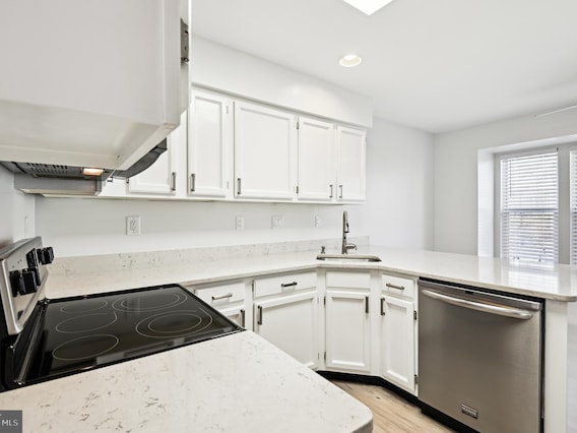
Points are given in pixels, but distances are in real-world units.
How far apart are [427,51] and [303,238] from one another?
1845 millimetres

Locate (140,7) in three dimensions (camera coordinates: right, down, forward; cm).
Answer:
(-20, -28, 40)

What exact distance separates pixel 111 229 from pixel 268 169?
120cm

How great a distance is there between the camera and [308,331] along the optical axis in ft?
7.21

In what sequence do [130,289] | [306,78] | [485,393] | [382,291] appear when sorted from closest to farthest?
[130,289] → [485,393] → [382,291] → [306,78]

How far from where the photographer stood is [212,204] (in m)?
2.43

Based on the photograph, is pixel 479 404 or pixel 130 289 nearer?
pixel 130 289

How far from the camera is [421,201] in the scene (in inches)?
172

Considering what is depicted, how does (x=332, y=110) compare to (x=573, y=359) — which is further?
(x=332, y=110)

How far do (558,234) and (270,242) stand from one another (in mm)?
3514

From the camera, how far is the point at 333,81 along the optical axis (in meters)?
2.77

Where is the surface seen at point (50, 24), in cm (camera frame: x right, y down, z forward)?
(-28, -22, 34)

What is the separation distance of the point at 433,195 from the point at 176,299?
424 centimetres

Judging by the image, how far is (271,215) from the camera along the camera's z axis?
2777 millimetres

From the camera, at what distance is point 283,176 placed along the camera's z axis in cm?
247

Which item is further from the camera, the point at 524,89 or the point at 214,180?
the point at 524,89

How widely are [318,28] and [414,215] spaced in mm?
3010

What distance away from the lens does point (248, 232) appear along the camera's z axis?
8.62 ft

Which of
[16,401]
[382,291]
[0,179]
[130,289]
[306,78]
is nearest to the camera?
[16,401]

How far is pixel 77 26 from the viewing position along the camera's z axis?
0.36m

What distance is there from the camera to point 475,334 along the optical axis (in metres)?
1.71

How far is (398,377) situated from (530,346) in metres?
0.86

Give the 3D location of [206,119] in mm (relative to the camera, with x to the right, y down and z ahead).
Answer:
(-570, -672, 2075)
